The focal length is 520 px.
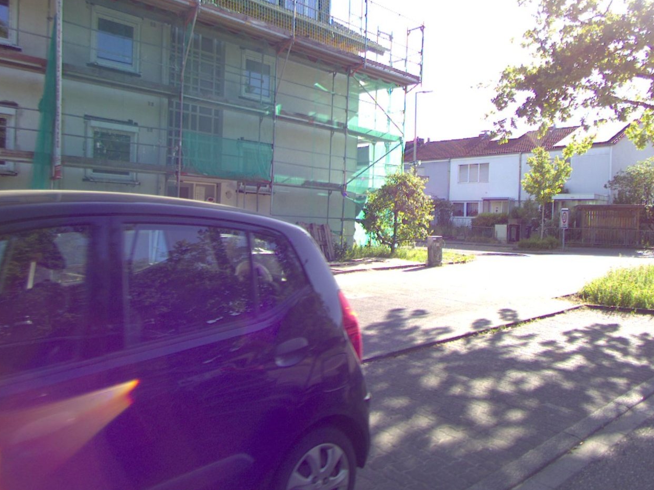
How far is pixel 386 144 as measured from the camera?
18790 millimetres

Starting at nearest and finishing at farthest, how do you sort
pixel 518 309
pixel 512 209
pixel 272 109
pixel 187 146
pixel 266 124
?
1. pixel 518 309
2. pixel 187 146
3. pixel 272 109
4. pixel 266 124
5. pixel 512 209

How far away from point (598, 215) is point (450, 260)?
17714mm

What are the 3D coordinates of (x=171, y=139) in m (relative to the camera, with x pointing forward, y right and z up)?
(13.15, -4.02, 2.63)

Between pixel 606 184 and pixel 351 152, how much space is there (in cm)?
2217

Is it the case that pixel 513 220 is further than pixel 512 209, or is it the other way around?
pixel 512 209

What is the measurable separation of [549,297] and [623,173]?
24.8m

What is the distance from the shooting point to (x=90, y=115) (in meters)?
11.7

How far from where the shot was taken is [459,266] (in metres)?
14.0

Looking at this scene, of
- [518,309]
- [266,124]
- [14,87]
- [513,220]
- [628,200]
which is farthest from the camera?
[513,220]

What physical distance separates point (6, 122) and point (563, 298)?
12071 mm

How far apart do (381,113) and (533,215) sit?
1807 cm

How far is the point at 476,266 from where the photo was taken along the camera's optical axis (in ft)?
45.8

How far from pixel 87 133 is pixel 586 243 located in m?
25.5

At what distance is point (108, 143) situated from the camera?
11952 mm

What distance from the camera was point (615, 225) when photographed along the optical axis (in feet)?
92.6

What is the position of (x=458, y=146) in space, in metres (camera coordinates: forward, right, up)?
(43.39, 10.94, 7.89)

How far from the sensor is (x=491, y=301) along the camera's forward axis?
344 inches

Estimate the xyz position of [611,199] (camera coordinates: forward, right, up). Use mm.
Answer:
(33221, 17730, 2796)

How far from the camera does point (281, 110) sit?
15.5 meters

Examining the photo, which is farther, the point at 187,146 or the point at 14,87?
the point at 187,146

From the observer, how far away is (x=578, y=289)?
34.3 feet

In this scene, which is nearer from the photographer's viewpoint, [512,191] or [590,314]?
[590,314]
